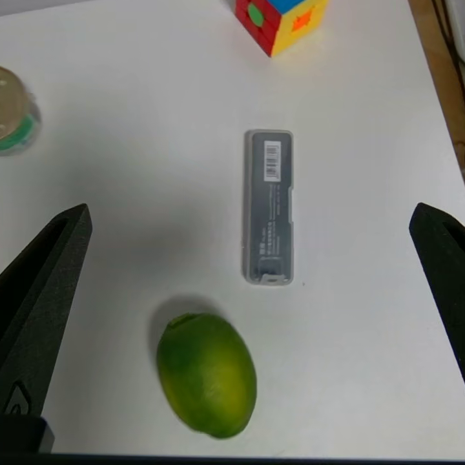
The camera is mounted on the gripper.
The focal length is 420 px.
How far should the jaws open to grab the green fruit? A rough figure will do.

approx. 6 centimetres

